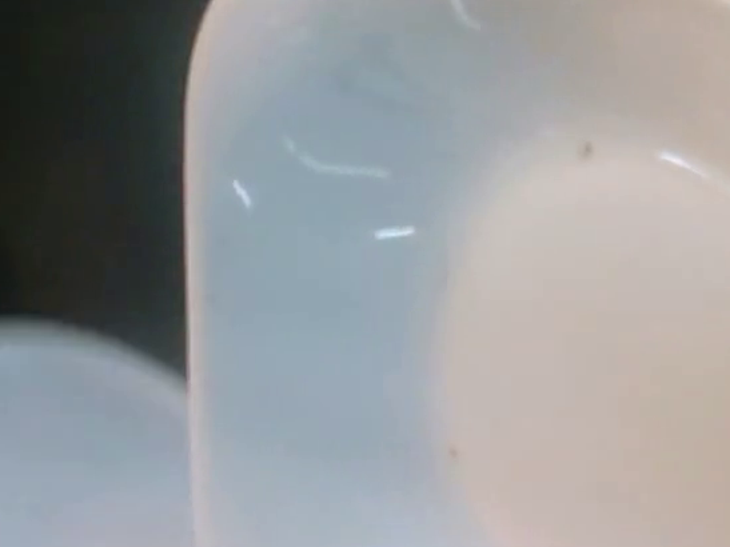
How much farther off is point (50, 399) than point (383, 538)? Round it. Reply in plain English. Answer: 10 centimeters, approximately.
How much farther off is point (131, 156) than point (417, 539)? Round it. Reply in plain English. Answer: 11 centimeters, approximately.
the depth at point (112, 440)? Round it. Reply in plain English. Answer: Somewhere near 28 centimeters.
Looking at this photo, what's the depth of point (32, 479)? Round it. Reply in plain English. Answer: About 29 centimeters.
Report the depth value at point (71, 47). Round it. Reply in plain English. Answer: Estimated at 31 centimeters.
Q: distance between point (32, 479) and point (71, 47)? Round it. Reply in plain English. Answer: Estimated: 10 centimeters.
